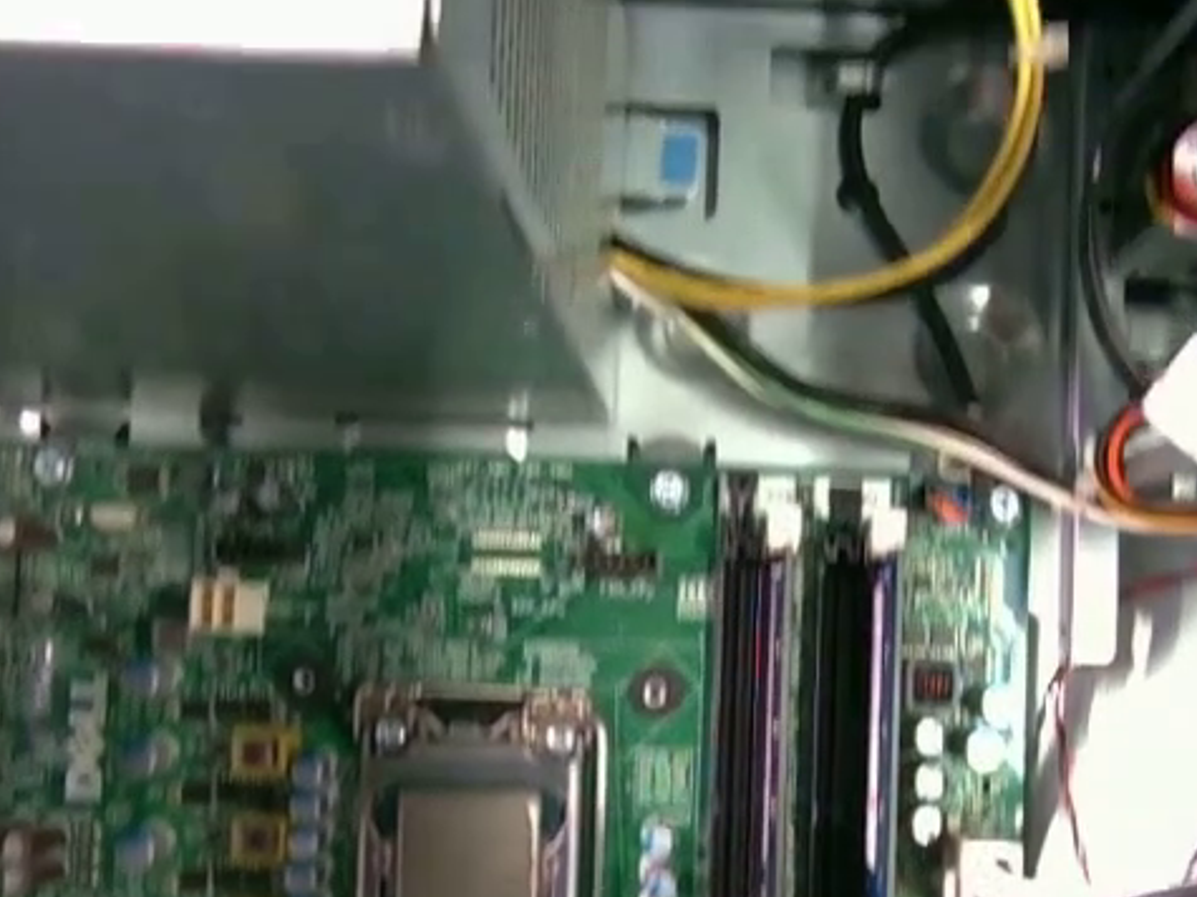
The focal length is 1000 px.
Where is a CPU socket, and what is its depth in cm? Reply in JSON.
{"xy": [477, 774], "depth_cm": 20.9}
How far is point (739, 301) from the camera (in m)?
0.192
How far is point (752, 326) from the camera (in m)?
0.227
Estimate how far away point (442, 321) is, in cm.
14.8
